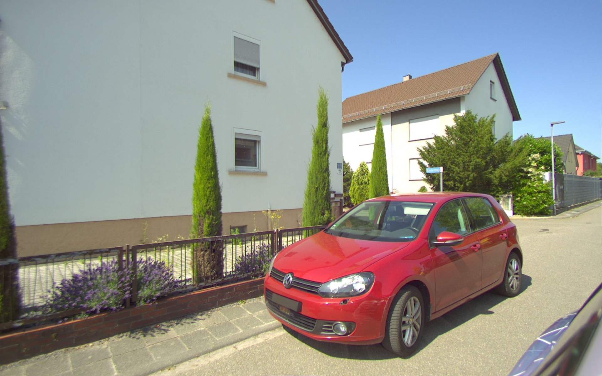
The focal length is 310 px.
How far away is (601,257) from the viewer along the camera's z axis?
668 cm

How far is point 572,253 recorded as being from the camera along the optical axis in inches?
279

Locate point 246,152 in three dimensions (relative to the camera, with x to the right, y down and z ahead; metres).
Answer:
(-1.65, -1.01, 10.25)

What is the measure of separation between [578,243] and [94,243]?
11.9 metres

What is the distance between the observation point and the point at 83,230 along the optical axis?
6.57 m

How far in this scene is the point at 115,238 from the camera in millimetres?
6954

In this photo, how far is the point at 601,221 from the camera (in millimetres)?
12997

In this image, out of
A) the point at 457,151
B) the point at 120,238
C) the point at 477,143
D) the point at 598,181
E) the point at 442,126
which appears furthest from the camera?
the point at 598,181

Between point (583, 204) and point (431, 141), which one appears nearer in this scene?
point (431, 141)

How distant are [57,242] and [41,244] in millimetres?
247

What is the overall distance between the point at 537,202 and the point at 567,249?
10.5 meters

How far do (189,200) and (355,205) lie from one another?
495cm

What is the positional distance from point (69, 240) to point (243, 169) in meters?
4.50

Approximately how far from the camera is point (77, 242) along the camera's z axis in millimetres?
6510

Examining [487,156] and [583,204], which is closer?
[487,156]

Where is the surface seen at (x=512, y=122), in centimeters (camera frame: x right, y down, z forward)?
(1773, -494, 2559)

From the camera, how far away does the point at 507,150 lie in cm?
1632

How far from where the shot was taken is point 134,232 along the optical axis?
7.21m

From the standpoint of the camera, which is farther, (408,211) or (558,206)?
(558,206)

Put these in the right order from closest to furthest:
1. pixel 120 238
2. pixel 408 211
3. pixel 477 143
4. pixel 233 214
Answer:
pixel 408 211 → pixel 120 238 → pixel 233 214 → pixel 477 143

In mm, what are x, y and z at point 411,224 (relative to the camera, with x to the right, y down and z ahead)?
(1674, 562, 4546)

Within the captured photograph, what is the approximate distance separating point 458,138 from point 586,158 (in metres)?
43.0

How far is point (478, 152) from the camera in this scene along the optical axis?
16.3 m
